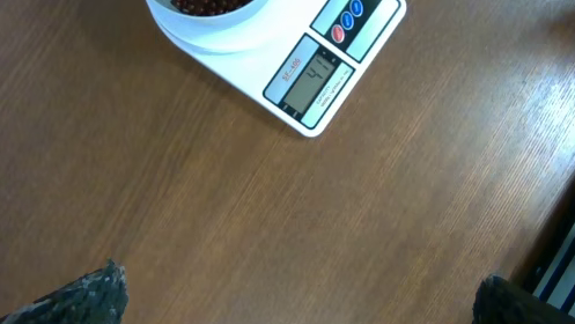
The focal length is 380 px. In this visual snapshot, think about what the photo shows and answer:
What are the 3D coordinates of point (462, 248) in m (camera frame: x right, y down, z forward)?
(0.159, 0.078, 0.333)

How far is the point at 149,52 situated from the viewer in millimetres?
364

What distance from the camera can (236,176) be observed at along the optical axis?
1.154 feet

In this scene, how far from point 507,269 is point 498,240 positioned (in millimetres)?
27

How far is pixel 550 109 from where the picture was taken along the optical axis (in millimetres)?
332

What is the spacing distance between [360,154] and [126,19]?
10.19 inches

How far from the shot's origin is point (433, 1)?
0.34 m

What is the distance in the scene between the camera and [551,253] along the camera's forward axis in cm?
31.2

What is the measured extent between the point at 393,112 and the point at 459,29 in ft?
0.33

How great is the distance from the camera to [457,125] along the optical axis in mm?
338

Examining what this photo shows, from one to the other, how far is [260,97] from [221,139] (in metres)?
0.06

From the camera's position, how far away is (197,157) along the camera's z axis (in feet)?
1.17

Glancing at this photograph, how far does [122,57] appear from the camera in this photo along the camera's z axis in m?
0.37

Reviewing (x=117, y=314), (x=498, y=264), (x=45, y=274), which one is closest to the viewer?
(x=117, y=314)

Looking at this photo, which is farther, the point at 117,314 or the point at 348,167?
the point at 348,167

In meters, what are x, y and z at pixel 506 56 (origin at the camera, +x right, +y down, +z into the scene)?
(0.204, -0.099, 0.337)

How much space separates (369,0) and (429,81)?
9.2 cm

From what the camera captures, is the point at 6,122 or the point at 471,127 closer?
the point at 471,127

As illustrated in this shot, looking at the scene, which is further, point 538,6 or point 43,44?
point 43,44

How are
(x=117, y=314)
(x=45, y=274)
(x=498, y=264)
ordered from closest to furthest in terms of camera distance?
(x=117, y=314) < (x=498, y=264) < (x=45, y=274)

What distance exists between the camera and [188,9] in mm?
316

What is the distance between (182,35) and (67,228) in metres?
0.21

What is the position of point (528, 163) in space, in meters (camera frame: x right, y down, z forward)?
(0.221, 0.002, 0.331)
